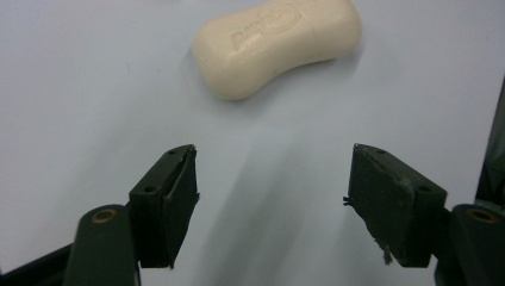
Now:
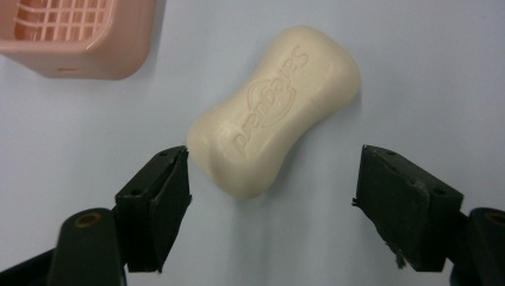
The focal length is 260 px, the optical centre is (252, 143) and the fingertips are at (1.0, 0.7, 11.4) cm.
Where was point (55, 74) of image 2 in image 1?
out of view
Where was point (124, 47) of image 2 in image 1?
out of view
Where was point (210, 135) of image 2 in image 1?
[215, 26]
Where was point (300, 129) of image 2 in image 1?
[295, 57]
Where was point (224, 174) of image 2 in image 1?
[214, 58]
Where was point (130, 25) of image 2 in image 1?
out of view
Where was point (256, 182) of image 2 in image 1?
[238, 78]
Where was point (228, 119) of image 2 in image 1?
[235, 20]
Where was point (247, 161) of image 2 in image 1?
[237, 54]
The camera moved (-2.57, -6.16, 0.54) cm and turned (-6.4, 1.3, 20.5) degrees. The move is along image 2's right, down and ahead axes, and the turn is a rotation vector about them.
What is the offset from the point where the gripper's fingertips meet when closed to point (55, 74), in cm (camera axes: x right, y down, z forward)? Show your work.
Match in image 1: out of view, so can't triangulate
Depth ≈ 16.8 cm
Right of the camera ≈ -12.9 cm
Down from the camera ≈ -4.5 cm
Offset = (right, down, depth) − fingertips = (-12.9, -4.5, 16.8) − (1.0, 0.7, 11.4) = (-13.9, -5.2, 5.4) cm
If I closed now, would that point be between the fingertips? no
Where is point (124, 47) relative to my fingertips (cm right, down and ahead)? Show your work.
Match in image 1: out of view, so can't triangulate
Depth ≈ 14.9 cm
Right of the camera = (x − centre x) × depth / focal length = (124 − 252) × 14.9 / 260 = -7.3 cm
Down from the camera = (y − centre y) × depth / focal length = (47 − 143) × 14.9 / 260 = -5.5 cm
Offset = (right, down, depth) − fingertips = (-7.3, -5.5, 14.9) − (1.0, 0.7, 11.4) = (-8.3, -6.2, 3.5) cm
If I closed now, would that point be between the fingertips? no
